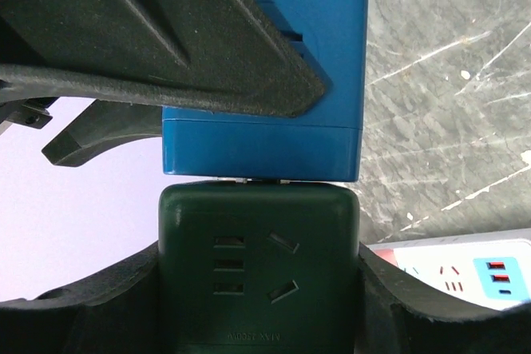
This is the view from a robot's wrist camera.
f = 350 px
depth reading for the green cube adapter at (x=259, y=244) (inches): 3.7
